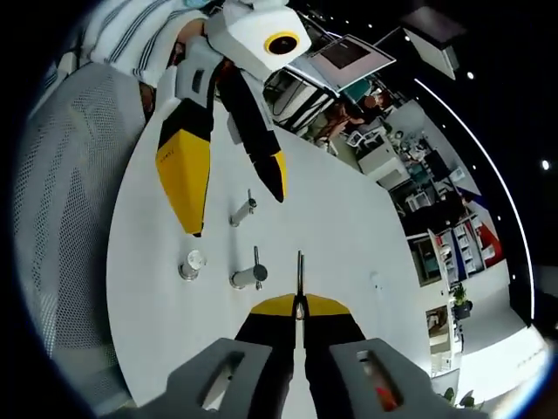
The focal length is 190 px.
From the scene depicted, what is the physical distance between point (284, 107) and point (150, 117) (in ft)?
6.46

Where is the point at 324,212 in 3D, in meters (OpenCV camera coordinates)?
(0.083, -0.003, 0.450)

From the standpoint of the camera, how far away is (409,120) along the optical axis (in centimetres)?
435.8

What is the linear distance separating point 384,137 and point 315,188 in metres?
3.52

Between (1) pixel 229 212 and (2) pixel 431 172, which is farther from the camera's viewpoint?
(2) pixel 431 172

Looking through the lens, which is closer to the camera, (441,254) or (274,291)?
(274,291)

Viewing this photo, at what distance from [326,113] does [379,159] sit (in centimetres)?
159.5

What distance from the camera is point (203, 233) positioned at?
0.23 meters

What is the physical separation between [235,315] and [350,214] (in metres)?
0.44

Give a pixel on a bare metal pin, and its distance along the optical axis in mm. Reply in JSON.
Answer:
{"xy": [191, 263], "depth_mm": 150}

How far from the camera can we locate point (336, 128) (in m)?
1.96

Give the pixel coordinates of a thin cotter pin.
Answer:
[300, 277]

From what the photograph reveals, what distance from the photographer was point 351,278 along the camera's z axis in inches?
15.88

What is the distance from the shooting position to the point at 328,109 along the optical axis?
2.07 metres

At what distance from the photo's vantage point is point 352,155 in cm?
348.1

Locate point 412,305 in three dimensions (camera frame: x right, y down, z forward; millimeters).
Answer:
(538, 407, 612)

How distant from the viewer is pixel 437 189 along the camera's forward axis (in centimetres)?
396.9

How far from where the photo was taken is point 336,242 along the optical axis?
1.405 feet

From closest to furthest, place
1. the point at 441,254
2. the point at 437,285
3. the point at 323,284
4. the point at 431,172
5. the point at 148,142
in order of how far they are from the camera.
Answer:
1. the point at 148,142
2. the point at 323,284
3. the point at 437,285
4. the point at 441,254
5. the point at 431,172
